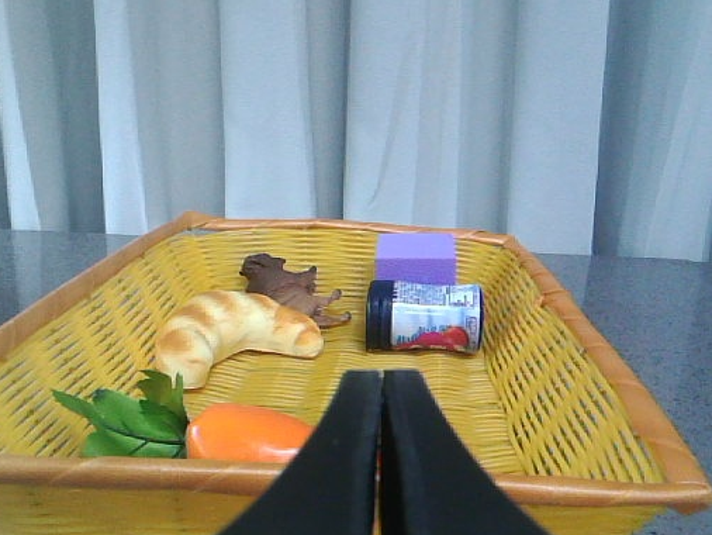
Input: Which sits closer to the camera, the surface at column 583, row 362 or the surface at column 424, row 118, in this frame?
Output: The surface at column 583, row 362 is closer to the camera.
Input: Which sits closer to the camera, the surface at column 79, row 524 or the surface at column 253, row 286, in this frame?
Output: The surface at column 79, row 524 is closer to the camera.
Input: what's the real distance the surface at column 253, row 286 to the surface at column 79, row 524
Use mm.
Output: approx 301 millimeters
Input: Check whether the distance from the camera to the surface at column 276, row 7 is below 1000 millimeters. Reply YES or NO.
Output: YES
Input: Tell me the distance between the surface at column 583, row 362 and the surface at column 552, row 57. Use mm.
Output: I get 427 millimeters.
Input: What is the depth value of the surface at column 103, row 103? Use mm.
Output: 726 millimeters from the camera.
